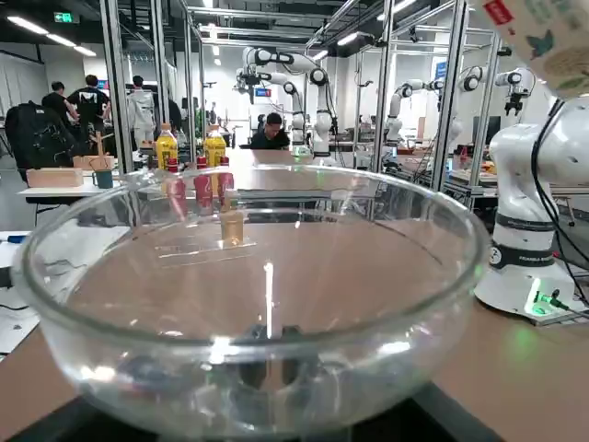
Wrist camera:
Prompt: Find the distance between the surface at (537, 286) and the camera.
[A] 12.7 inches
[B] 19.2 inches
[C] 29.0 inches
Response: C

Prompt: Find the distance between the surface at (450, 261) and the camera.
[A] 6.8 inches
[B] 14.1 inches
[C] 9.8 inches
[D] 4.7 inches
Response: D

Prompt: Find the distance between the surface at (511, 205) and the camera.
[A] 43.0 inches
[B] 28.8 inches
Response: B

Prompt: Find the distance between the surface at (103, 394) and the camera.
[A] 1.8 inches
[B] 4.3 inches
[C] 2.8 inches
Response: C

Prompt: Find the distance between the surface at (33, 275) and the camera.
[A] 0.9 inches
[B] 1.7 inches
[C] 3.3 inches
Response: C

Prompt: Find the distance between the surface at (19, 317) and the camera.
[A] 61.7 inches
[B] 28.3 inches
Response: B

